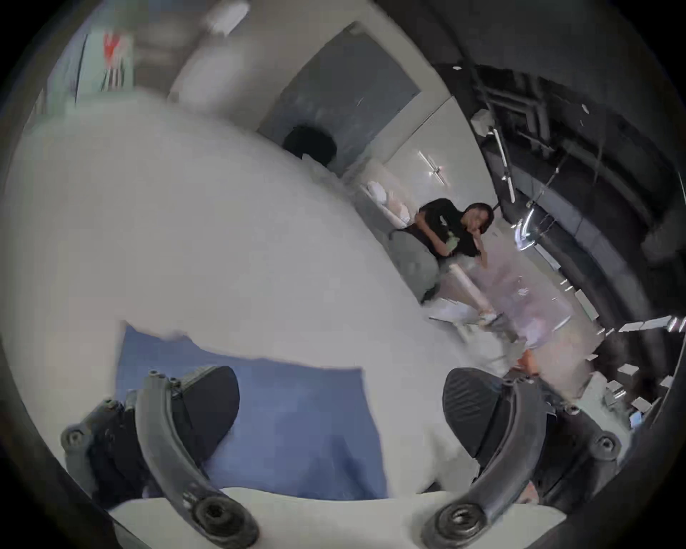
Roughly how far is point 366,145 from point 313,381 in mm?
3206

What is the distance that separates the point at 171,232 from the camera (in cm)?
21.9

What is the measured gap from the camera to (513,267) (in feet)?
13.32

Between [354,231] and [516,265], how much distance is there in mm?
5466

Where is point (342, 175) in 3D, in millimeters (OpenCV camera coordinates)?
(-12, -1539, 2932)

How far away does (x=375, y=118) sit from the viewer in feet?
7.71

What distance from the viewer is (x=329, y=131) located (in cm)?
236.2

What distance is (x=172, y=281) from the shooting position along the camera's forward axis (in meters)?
0.18

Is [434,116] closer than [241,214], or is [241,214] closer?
[241,214]

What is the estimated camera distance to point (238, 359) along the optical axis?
7.22 inches

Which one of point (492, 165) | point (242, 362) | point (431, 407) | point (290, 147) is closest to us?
point (242, 362)

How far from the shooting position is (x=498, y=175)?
3.57m

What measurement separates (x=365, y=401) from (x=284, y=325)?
6.17 inches

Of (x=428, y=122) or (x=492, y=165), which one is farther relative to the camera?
(x=492, y=165)

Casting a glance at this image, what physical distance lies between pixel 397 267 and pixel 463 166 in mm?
3790

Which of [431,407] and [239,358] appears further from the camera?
[431,407]

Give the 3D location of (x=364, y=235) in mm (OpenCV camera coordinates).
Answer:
(93, -168, 869)

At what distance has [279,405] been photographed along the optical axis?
6.86 inches

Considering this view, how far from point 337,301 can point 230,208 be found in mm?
283

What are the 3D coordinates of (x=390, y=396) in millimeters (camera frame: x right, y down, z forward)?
(77, 199, 287)

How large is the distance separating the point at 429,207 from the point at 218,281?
1.48 meters

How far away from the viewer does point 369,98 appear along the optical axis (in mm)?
2101

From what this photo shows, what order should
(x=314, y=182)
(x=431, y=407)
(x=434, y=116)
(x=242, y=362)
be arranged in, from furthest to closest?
(x=434, y=116) > (x=314, y=182) > (x=431, y=407) > (x=242, y=362)
